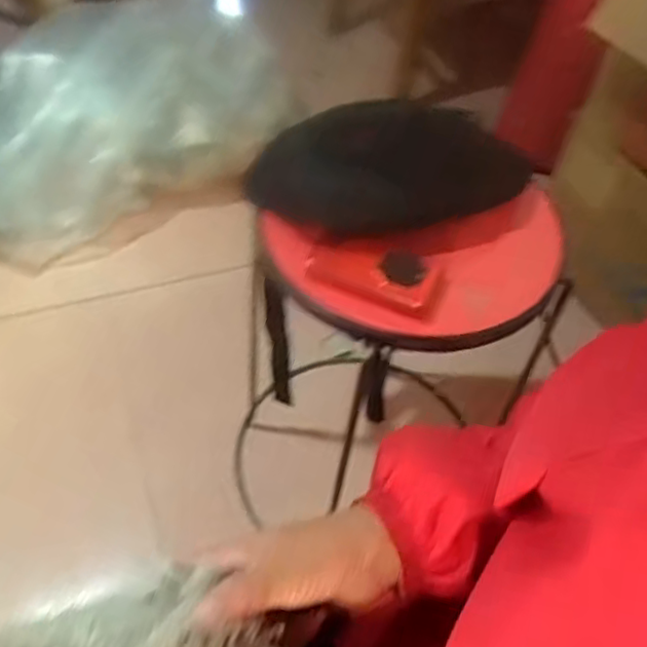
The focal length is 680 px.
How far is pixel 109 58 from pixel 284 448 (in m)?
0.81

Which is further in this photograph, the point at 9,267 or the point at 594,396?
the point at 9,267

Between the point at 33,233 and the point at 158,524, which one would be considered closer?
the point at 158,524

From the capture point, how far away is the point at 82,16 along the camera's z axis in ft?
4.11

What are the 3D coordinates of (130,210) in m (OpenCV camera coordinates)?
(-0.382, -0.225, 1.355)

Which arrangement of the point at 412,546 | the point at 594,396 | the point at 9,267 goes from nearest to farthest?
1. the point at 594,396
2. the point at 412,546
3. the point at 9,267

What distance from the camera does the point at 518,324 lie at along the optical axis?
57.4 centimetres

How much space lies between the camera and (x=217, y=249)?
1244mm

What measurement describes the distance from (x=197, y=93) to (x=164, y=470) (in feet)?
2.31

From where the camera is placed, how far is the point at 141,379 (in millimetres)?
1129

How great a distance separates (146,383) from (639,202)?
33.66 inches

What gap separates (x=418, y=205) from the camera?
2.280ft

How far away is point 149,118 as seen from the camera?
1305mm

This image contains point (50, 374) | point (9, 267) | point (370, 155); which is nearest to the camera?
point (370, 155)

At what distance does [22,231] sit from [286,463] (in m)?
0.63

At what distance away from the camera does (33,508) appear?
1.04m

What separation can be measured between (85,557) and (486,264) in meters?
0.78

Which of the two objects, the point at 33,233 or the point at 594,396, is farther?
the point at 33,233

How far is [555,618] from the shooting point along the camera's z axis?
10.43 inches

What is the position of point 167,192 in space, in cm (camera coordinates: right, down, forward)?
(-31.1, -26.2, 136.6)

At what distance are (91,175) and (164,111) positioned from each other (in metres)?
0.18

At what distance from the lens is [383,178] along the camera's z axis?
67.3 cm

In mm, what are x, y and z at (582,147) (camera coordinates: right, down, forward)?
(415, -282, 1095)
